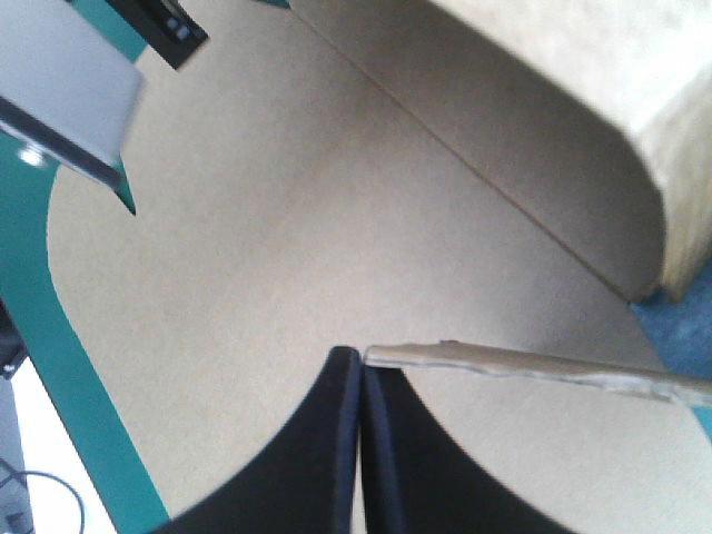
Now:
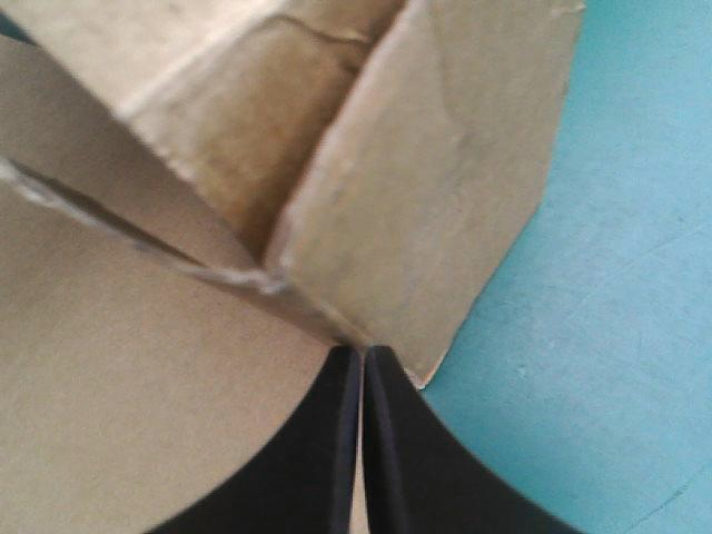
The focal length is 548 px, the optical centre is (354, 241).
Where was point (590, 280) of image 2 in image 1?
out of view
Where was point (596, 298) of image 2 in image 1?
out of view
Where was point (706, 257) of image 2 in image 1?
out of view
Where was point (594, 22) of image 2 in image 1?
out of view
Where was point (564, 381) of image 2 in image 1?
out of view
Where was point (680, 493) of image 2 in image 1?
out of view
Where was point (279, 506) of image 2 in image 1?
on the gripper
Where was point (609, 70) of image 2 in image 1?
out of view
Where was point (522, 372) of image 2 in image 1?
out of view
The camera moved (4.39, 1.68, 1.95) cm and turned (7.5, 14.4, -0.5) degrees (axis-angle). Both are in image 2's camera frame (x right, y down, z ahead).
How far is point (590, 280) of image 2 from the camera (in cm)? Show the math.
Match in image 1: out of view, so can't triangulate
Depth ≈ 23.2 cm
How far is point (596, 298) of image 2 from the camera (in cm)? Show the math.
Match in image 1: out of view, so can't triangulate
Depth ≈ 22.9 cm
